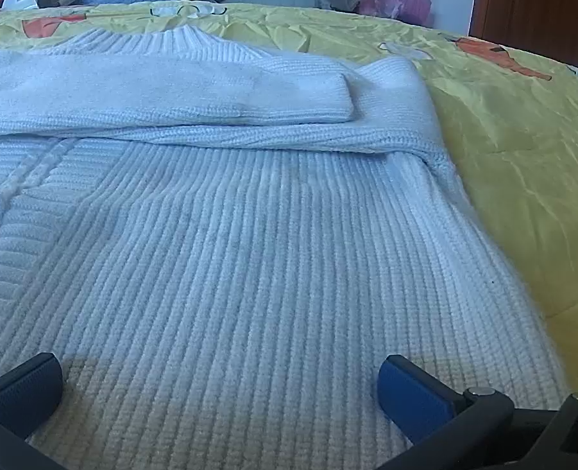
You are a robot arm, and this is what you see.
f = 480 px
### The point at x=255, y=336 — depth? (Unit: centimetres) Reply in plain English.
Close to 15.0 cm.

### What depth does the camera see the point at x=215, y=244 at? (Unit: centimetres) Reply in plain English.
Around 18.3 cm.

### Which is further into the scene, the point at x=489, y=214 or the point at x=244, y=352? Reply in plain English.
I think the point at x=489, y=214.

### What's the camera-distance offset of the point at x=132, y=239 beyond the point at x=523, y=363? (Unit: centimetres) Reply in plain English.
Depth difference is 4.9 cm.

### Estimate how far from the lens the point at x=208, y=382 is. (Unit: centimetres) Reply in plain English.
Somewhere near 13.4 cm.

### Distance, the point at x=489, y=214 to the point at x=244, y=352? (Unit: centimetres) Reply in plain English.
Approximately 14.7 cm.

